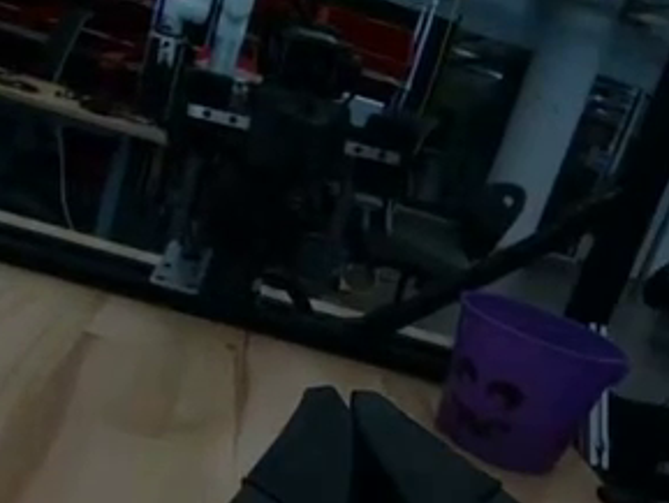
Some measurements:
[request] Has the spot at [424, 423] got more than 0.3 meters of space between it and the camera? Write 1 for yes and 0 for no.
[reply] 1
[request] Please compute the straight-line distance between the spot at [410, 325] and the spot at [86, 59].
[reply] 3.122 meters
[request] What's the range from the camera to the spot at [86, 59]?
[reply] 3.487 meters
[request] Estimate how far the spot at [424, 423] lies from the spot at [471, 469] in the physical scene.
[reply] 0.611 meters
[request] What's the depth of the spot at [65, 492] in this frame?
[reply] 0.401 meters
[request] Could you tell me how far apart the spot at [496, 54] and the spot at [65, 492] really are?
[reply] 5.499 meters
